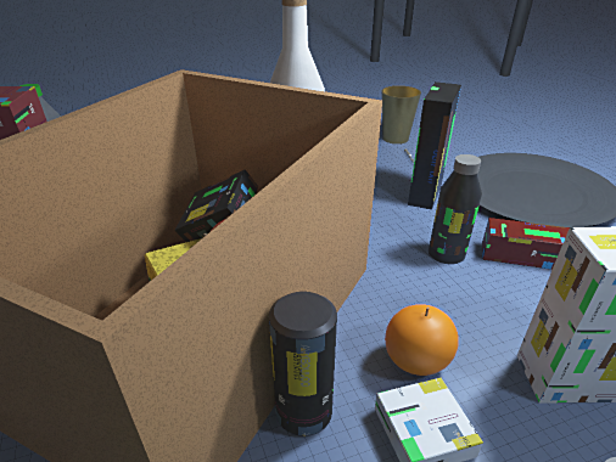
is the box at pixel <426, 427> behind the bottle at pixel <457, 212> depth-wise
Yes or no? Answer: No.
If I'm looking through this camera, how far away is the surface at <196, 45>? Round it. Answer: Roughly 167 cm.
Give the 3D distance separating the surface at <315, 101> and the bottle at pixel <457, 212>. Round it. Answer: Roughly 22 cm.
